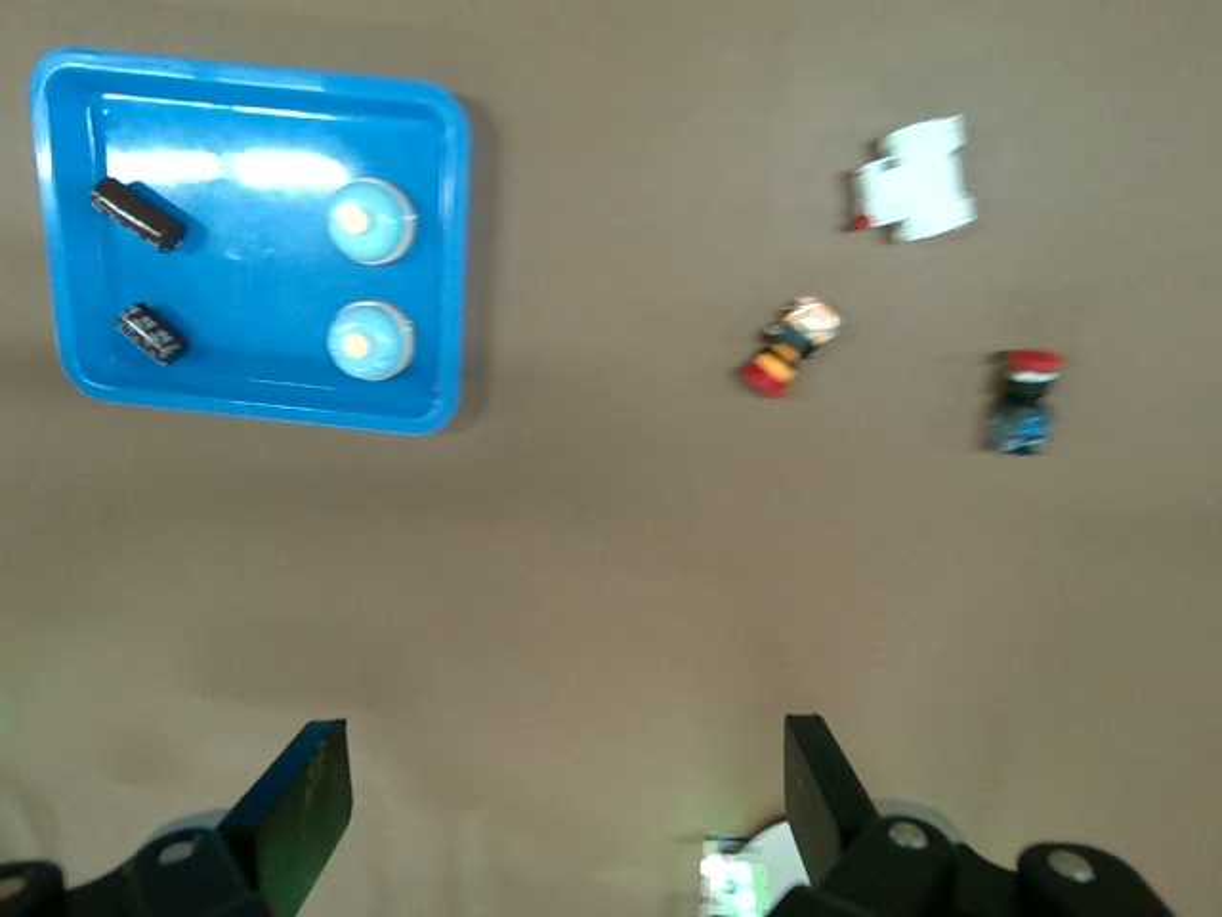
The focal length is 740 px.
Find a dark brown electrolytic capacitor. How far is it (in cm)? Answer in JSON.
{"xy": [111, 195], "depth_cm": 56.9}
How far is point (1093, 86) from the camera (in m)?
0.526
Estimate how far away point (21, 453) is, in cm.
66.7
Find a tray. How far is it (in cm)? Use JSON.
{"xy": [243, 151], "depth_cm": 57.7}
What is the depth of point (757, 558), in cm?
64.5
